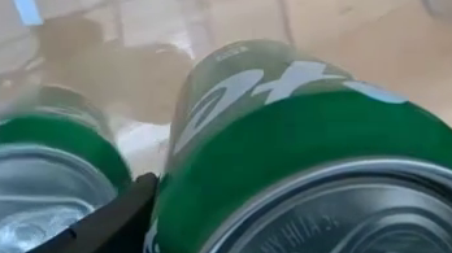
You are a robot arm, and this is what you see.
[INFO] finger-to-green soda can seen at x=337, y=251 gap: 4 cm
